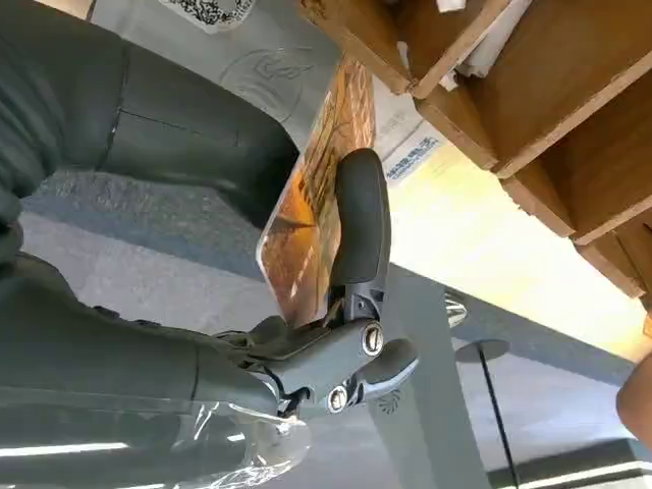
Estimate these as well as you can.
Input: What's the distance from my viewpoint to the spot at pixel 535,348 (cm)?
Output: 243.8 cm
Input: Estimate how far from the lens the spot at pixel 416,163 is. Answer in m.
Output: 0.217 m
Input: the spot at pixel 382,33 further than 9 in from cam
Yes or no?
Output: No
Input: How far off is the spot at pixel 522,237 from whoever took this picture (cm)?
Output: 26.9 cm
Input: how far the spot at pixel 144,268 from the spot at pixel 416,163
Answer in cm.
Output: 150.1 cm
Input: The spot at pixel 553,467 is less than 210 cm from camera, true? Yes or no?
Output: No
